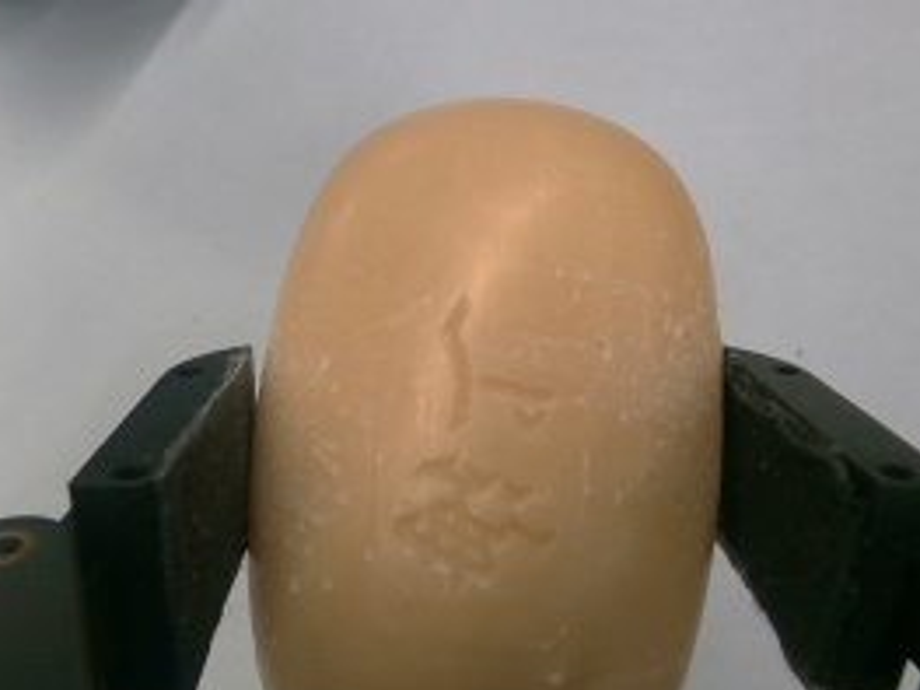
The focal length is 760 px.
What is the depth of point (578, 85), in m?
0.192
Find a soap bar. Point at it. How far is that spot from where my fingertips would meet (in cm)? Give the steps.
Where the fingertips would meet: at (464, 387), depth ~ 10.8 cm
Soap bar: at (484, 481), depth ~ 7.9 cm
Ahead = object depth - fingertip depth = 7.9 - 10.8 = -2.9 cm
Right of the fingertips ~ 0.1 cm
Down from the fingertips ~ 1.1 cm
Total distance = sqrt(ahead**2 + right**2 + down**2) = sqrt((-2.9)**2 + 0.1**2 + 1.1**2) = 3.1 cm
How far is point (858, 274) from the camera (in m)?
0.182
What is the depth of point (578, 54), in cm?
19.3
